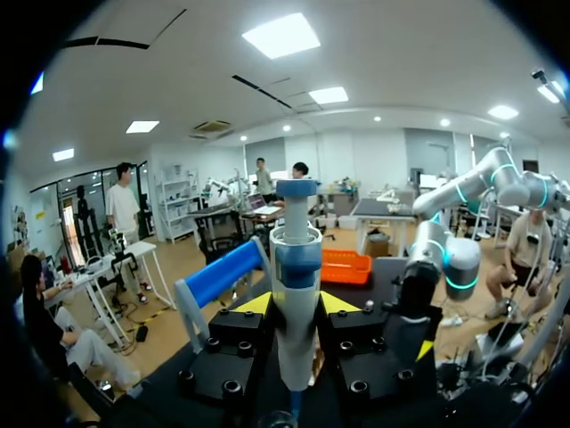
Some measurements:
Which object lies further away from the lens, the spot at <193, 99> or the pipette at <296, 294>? The spot at <193, 99>.
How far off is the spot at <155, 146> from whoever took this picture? 11.7 feet.
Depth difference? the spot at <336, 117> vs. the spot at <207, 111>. 3.4 feet.
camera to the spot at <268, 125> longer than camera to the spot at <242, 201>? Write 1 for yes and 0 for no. 1
